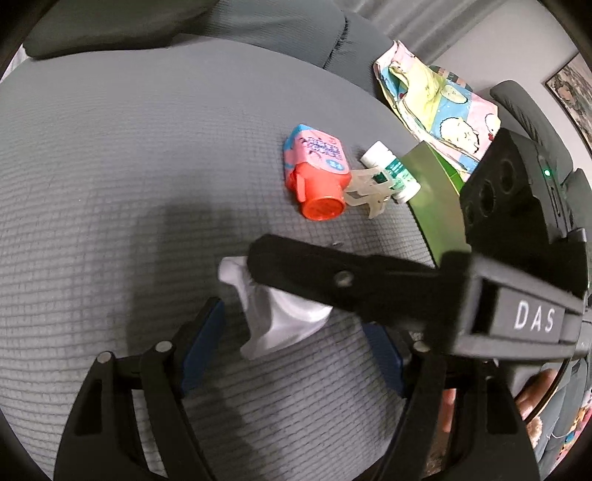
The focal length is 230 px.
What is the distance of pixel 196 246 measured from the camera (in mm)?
131

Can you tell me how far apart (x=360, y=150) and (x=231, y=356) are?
30.3 centimetres

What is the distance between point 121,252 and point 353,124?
1.229 feet

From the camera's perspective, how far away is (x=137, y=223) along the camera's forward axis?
4.55 inches

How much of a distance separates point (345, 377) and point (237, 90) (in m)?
0.318

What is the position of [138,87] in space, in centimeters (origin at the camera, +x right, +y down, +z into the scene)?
(-16.7, -16.7, 15.5)

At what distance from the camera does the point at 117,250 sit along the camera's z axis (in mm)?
103

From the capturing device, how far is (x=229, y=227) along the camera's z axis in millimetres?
149

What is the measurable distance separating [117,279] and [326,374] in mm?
143

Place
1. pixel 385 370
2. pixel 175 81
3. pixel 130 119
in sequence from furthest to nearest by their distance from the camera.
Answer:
pixel 175 81 > pixel 130 119 > pixel 385 370

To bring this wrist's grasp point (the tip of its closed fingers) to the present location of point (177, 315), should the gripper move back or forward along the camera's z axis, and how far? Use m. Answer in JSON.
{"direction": "back", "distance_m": 0.022}

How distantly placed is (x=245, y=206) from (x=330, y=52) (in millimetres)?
569

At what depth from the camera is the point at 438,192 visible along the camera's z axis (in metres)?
0.251

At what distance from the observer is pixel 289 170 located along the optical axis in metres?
0.187

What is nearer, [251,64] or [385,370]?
[385,370]

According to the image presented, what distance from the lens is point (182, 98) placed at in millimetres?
179

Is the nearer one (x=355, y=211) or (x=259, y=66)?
(x=355, y=211)

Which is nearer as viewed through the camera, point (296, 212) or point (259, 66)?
point (296, 212)

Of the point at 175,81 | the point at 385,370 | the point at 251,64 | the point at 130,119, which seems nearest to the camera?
the point at 385,370

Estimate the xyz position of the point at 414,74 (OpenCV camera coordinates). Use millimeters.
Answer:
(398, -567, 525)

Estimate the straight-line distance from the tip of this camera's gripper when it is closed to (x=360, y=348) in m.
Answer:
0.074

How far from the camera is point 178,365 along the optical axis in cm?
6.3

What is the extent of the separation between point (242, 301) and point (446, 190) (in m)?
0.270

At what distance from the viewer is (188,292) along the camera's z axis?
0.117m

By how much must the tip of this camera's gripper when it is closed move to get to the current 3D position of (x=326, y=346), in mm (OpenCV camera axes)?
(22, 36, 16)

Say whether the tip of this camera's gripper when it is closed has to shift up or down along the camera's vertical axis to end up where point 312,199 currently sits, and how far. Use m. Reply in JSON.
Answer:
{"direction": "up", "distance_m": 0.068}

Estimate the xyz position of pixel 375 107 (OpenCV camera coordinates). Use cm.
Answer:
(20.9, -35.9, 49.5)
